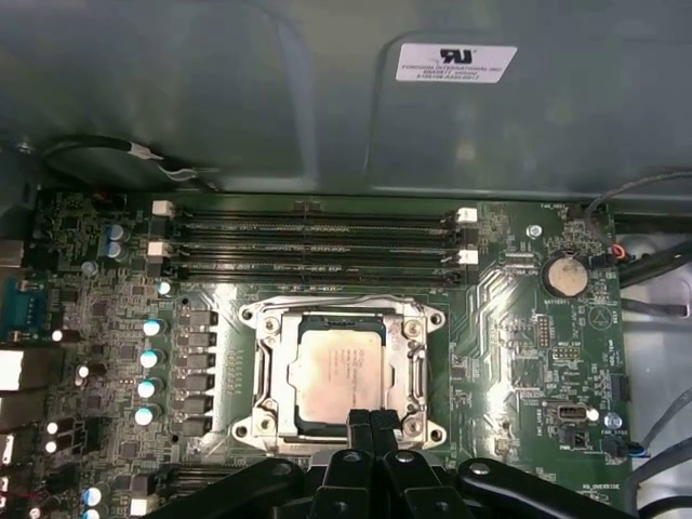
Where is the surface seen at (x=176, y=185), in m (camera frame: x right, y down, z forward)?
(-0.086, -0.041, 0.220)

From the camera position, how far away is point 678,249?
0.764 feet

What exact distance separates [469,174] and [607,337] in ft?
0.36

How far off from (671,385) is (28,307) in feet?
1.10

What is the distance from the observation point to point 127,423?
20.8 cm

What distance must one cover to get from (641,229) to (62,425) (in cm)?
31.9

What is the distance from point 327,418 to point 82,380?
121mm

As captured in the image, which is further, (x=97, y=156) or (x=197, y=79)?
(x=97, y=156)

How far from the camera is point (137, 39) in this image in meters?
0.11

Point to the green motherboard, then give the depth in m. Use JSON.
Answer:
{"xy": [518, 323], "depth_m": 0.218}

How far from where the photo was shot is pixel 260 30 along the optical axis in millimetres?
108

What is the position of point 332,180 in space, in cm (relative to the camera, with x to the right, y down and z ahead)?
(-0.6, -4.2, 21.0)

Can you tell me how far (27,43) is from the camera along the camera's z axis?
118mm

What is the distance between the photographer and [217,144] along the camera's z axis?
6.98 inches

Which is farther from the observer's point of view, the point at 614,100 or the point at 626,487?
the point at 626,487

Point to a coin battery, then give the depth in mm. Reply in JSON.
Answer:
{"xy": [566, 276], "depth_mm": 216}

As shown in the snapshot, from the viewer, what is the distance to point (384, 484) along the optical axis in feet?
0.36

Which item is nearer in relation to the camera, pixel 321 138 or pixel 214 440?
pixel 321 138

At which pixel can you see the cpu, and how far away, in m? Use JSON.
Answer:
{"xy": [332, 373], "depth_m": 0.205}

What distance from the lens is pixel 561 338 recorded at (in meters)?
0.22
